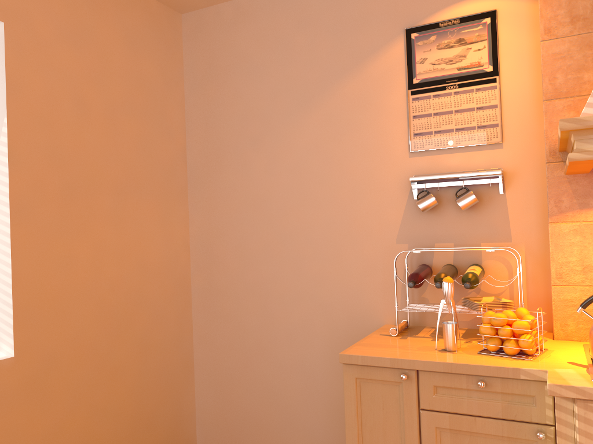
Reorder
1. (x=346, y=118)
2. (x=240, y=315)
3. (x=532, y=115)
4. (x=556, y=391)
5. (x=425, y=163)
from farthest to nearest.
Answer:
(x=240, y=315) > (x=346, y=118) > (x=425, y=163) > (x=532, y=115) > (x=556, y=391)

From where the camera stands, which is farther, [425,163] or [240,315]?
[240,315]

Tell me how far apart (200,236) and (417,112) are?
144cm

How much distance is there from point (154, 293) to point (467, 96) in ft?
6.21

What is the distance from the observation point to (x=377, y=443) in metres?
1.96

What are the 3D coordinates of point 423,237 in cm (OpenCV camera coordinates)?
(61, 7, 247)

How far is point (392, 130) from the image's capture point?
2.53 m

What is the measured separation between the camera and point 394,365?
74.9 inches

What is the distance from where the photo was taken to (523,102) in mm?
2269

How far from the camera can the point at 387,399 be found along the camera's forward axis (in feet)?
6.38

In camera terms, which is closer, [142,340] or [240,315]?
[142,340]

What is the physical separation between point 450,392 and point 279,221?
1321 millimetres

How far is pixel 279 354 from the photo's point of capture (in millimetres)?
2825

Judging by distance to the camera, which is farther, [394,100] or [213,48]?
[213,48]

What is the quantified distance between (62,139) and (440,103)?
175 cm

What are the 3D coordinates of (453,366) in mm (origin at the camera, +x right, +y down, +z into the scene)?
(551, 510, 1807)

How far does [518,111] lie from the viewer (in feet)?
7.47

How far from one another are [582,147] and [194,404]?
8.16 feet

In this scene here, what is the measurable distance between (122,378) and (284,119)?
1.59 metres

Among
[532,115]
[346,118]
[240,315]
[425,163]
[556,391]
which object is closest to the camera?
[556,391]

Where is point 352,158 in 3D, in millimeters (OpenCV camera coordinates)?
(289, -325, 2628)

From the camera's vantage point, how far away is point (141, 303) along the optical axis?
8.90ft

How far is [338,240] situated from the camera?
2.67m
